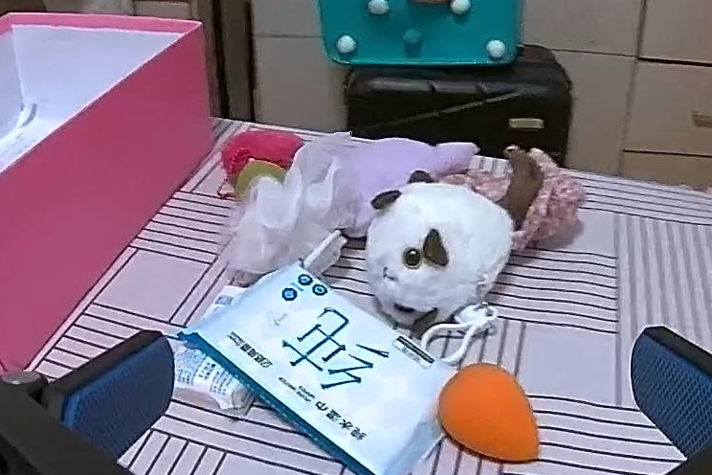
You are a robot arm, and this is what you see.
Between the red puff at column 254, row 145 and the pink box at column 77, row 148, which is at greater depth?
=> The red puff sits farther back.
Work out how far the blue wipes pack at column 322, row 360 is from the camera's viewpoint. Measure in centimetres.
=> About 33.2 cm from the camera.
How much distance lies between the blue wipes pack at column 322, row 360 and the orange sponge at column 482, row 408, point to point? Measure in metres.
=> 0.080 m or so.
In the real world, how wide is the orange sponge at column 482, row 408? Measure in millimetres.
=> I'd say 42 mm.
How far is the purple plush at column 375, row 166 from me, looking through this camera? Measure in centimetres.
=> It's 48.3 cm away.
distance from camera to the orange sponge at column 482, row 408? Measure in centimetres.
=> 30.5 cm from the camera.
